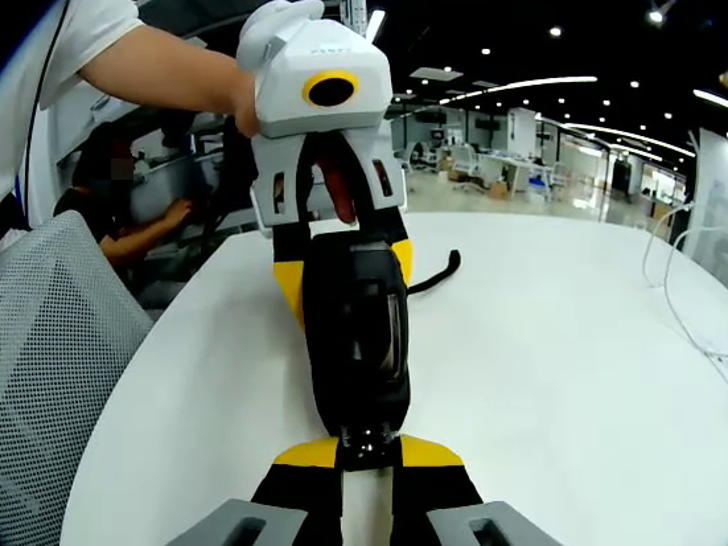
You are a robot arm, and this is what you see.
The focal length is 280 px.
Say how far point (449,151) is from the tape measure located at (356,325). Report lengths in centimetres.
540.9cm

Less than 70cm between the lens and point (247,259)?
yep

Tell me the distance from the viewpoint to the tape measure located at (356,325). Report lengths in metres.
0.109m

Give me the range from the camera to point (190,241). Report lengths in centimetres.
94.1cm

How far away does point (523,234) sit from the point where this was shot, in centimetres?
38.6cm

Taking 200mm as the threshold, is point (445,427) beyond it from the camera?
nope

